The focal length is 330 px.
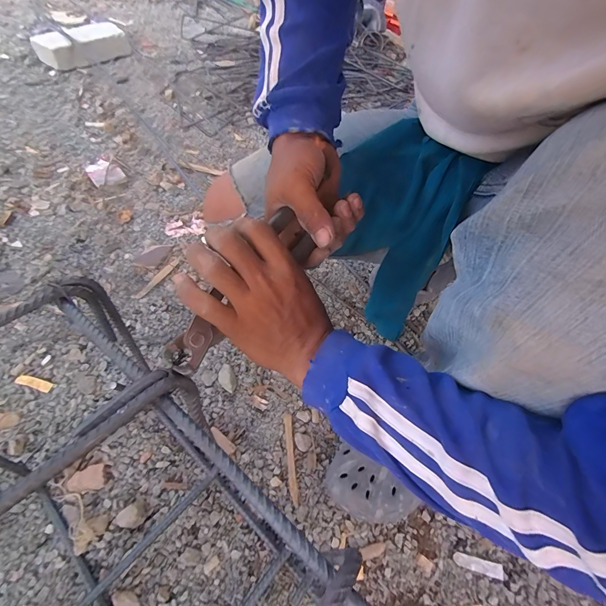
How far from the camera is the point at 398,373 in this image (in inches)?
9.57

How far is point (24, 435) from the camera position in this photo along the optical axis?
0.466 m

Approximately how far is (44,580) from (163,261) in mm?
496

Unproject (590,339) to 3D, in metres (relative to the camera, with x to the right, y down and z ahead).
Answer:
(0.115, 0.015, 0.133)

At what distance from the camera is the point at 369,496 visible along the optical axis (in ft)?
1.313

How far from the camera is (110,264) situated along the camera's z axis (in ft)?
2.230

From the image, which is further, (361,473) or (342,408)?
(361,473)

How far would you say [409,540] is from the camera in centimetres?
42.0

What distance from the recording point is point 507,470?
0.169 metres

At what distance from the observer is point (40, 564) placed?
1.262 feet

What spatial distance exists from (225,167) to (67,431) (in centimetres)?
73.9

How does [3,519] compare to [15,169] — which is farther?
[15,169]

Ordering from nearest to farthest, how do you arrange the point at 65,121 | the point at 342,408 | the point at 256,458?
the point at 342,408
the point at 256,458
the point at 65,121

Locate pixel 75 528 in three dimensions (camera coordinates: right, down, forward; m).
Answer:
(-0.266, 0.264, 0.390)

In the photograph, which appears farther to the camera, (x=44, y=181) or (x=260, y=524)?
(x=44, y=181)

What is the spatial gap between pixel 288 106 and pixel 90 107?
3.817 ft

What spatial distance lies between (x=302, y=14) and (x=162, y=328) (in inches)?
19.34

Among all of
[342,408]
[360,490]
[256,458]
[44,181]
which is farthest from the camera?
[44,181]

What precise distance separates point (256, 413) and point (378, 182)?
1.212 ft

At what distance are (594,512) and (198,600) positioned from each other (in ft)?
1.364

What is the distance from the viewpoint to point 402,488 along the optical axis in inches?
16.15

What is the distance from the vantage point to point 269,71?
0.305m

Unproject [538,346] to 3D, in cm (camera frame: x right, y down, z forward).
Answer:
(10.7, 2.0, 15.3)
